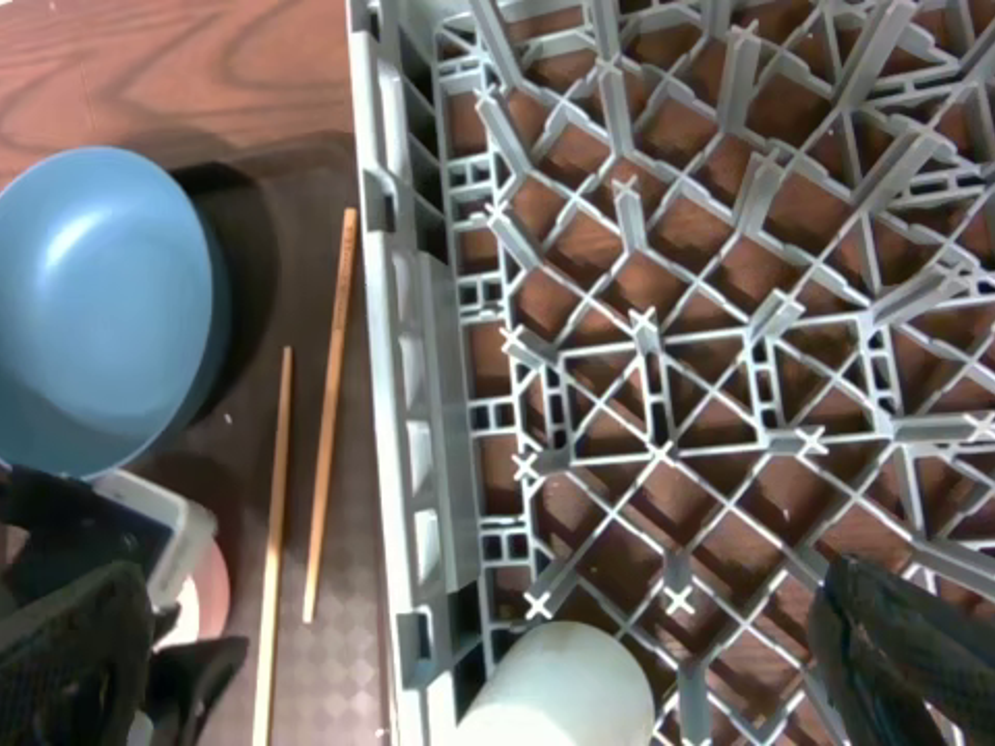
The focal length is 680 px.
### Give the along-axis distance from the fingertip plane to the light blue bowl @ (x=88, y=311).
35.1 cm

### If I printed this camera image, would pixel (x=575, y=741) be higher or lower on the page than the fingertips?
Lower

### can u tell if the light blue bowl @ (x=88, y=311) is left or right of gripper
Left

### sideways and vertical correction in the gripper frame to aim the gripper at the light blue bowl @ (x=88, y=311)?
25.9 cm to the left, 8.0 cm down

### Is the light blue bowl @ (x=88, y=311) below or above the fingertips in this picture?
Above

